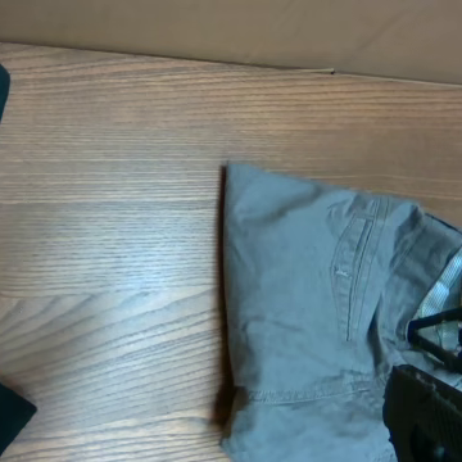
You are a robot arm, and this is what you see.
<question>Is the grey cloth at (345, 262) still farther away than 20 centimeters along the line the tool tip is pointing? Yes or no?</question>
<answer>yes</answer>
<question>In this picture, the grey cloth is left of the gripper or right?</question>
<answer>right</answer>
